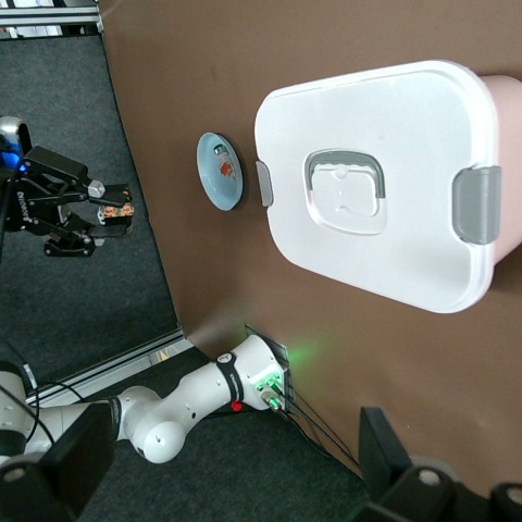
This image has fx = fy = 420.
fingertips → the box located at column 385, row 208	323 millimetres
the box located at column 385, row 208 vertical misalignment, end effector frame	up 84 millimetres
